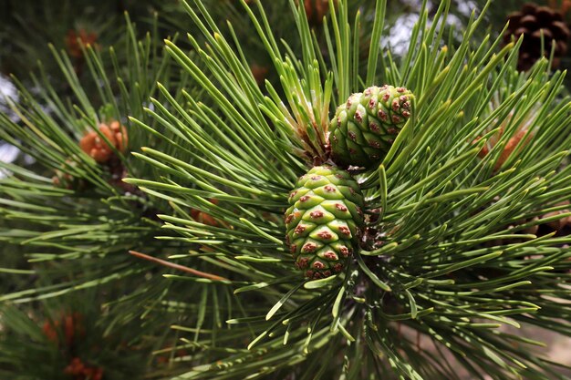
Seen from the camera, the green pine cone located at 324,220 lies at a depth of 41.9 cm.
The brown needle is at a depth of 49.0 cm.
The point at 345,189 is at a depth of 42.6 cm.
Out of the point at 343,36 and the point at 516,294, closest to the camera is the point at 343,36.
